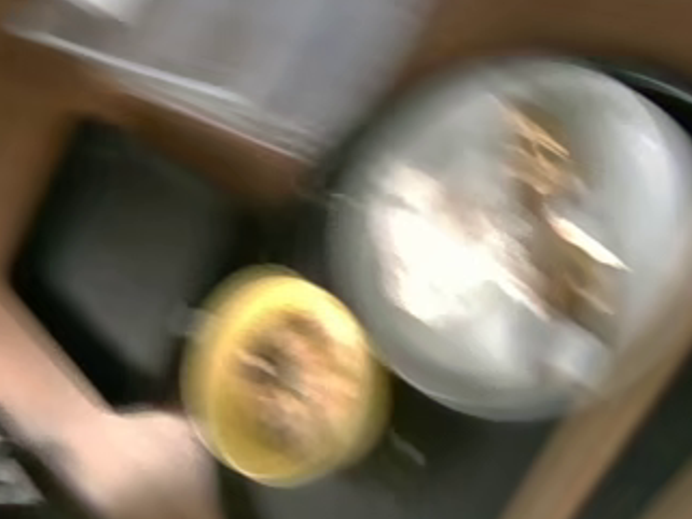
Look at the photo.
[request] Can you tell me whether the surface at <199, 371> or the surface at <20, 315> is closer to the camera? Tell me briefly.
[reply] the surface at <199, 371>
[request] Is the surface at <680, 507> at less than 600mm from the camera? Answer yes or no.
[reply] Yes
[request] What's the distance to the surface at <527, 500> from the camera position? Tell me briefly.
[reply] Looks like 365mm.
[request] At what distance from the camera does the surface at <93, 121> appear? Tell me briefly.
[reply] Maybe 653mm.
[request] For my depth test, please say which of the surface at <501, 110> and the surface at <212, 65> is the farther object. Answer in a sentence.
[reply] The surface at <212, 65> is further away.
[request] The surface at <527, 500> and the surface at <199, 371>: distance? Tell me briefly.
[reply] 214mm
